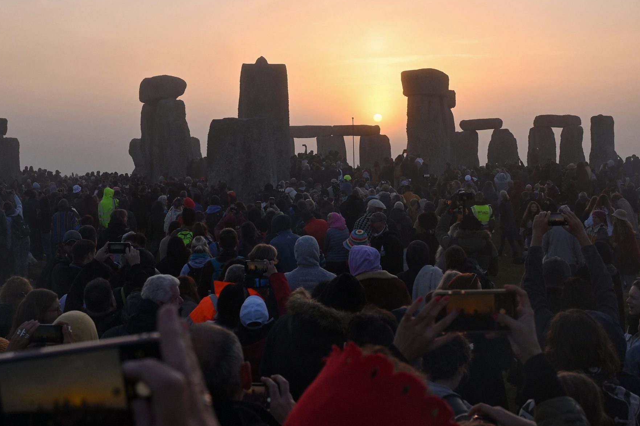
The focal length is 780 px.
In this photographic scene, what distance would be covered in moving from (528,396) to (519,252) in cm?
1393

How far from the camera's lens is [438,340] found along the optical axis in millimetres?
2595

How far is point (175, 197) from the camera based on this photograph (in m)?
14.2

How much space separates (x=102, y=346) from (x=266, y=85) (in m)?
25.9

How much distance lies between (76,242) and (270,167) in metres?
14.0

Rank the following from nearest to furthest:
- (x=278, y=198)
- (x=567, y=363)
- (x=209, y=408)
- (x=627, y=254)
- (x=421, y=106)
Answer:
(x=209, y=408)
(x=567, y=363)
(x=627, y=254)
(x=278, y=198)
(x=421, y=106)

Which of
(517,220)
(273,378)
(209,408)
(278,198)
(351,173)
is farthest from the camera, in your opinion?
(351,173)

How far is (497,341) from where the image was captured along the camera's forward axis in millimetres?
4546

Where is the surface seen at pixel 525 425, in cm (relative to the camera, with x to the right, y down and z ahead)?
(64, 66, 244)

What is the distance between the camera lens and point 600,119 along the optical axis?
110 feet

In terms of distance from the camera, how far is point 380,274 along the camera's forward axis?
5890 mm

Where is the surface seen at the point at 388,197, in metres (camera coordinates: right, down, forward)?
(1.22, -0.27, 13.82)

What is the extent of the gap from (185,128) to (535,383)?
25618mm

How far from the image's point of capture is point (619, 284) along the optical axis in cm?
711

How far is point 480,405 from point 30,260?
13.9 m

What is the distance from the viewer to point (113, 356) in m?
1.13

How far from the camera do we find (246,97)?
26.6 metres

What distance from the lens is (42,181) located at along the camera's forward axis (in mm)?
28290

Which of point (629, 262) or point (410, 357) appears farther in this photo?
point (629, 262)

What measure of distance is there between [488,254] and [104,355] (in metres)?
8.19

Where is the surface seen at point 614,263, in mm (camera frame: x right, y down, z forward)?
(3220, 547, 8491)

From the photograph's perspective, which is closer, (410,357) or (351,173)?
(410,357)
